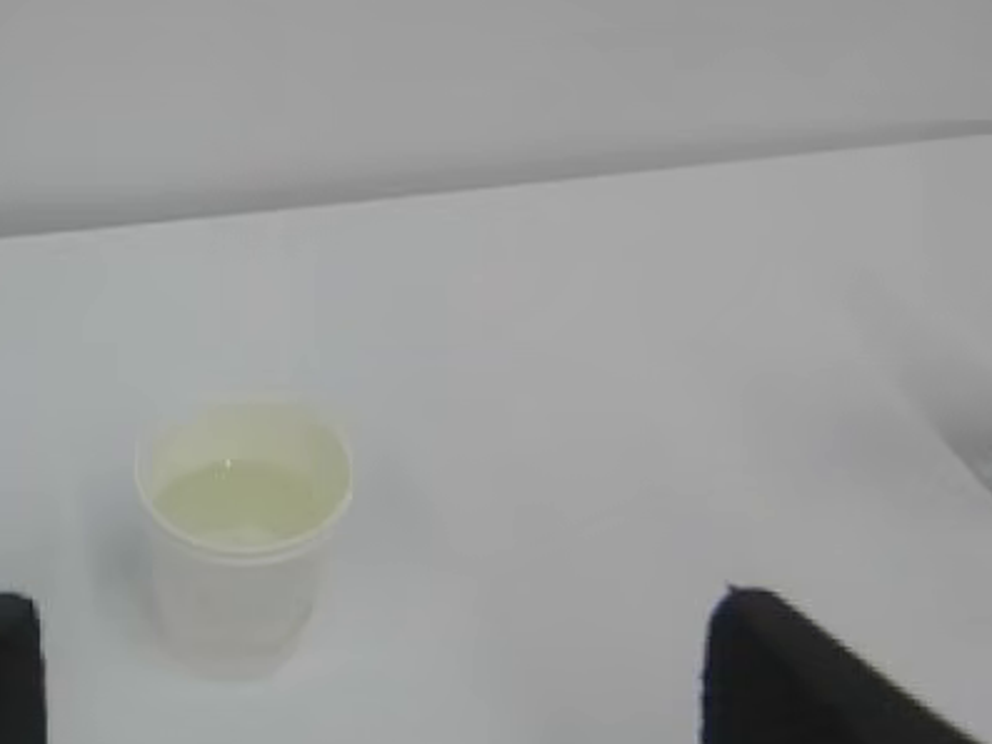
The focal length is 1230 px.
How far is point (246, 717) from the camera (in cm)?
43.6
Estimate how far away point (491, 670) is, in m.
0.462
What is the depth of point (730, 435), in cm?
57.0
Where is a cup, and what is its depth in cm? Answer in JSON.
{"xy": [243, 488], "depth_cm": 45.1}
